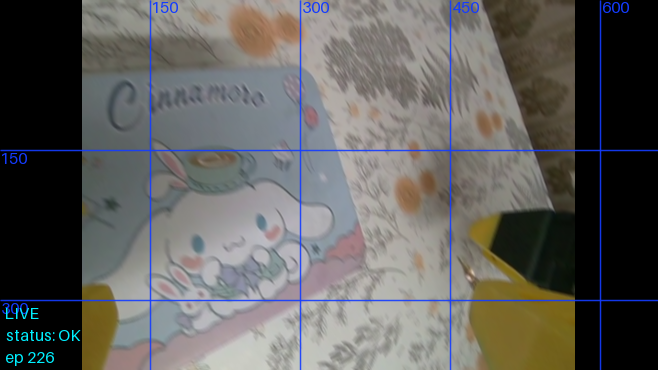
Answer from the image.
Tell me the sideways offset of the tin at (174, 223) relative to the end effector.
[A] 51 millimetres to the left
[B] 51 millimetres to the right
[A]
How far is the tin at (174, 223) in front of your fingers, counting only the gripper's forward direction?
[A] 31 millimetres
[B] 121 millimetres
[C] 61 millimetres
[C]
